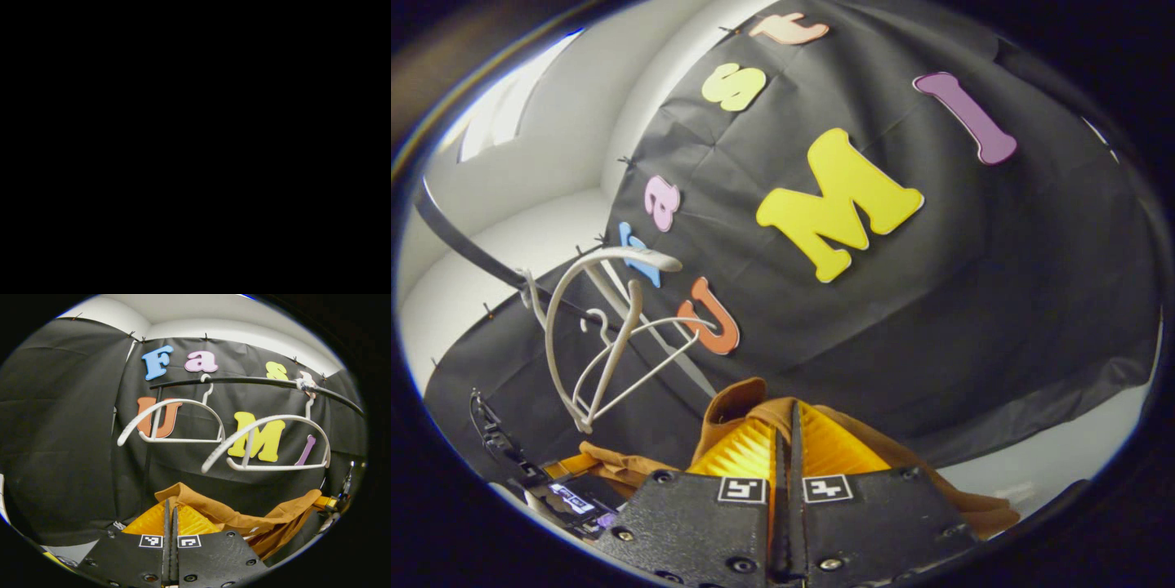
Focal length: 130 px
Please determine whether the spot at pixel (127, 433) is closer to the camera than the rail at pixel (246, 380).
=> yes
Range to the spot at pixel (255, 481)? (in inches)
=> 27.5
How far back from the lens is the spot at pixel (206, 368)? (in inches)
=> 27.3
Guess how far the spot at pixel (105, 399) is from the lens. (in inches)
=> 24.8
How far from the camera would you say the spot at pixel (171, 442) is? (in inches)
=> 29.1
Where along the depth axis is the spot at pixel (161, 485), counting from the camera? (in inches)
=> 31.1
